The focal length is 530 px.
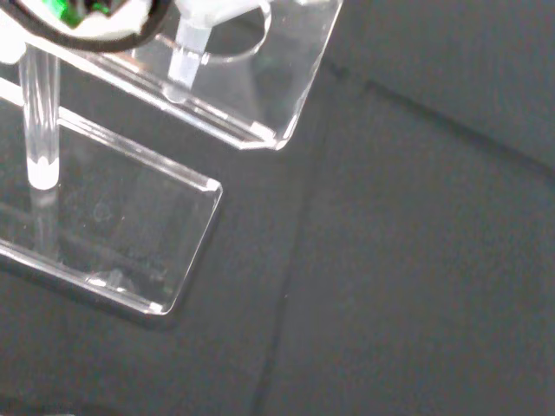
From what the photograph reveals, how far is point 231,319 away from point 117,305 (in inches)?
2.71

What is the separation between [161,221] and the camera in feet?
1.109

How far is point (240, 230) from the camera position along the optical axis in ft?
1.170

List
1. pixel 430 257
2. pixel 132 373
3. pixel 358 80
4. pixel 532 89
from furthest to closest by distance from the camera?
pixel 532 89 > pixel 358 80 > pixel 430 257 > pixel 132 373

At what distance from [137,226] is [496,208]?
303 mm

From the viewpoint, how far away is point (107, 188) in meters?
0.334

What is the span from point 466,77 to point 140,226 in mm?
353

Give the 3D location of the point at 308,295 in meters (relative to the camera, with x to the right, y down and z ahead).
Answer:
(0.019, 0.059, 0.355)

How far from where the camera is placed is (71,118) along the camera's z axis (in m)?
0.344

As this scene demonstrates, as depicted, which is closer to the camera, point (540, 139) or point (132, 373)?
point (132, 373)

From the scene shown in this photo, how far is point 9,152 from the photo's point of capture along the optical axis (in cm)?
32.0

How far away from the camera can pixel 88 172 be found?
0.333 metres

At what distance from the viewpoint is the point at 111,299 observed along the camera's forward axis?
307mm

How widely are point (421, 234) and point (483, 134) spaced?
140mm

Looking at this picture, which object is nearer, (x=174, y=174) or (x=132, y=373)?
(x=132, y=373)

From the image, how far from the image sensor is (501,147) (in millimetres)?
494

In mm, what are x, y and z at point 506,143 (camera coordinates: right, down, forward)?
(212, -61, 499)

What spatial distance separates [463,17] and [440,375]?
37.6cm

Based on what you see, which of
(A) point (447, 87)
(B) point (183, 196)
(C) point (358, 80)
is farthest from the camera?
(A) point (447, 87)

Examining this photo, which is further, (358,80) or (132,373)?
(358,80)

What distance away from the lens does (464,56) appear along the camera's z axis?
530 millimetres

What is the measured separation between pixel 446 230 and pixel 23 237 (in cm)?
30.4

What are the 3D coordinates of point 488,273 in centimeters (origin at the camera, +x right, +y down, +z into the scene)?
(16.6, 5.1, 42.4)
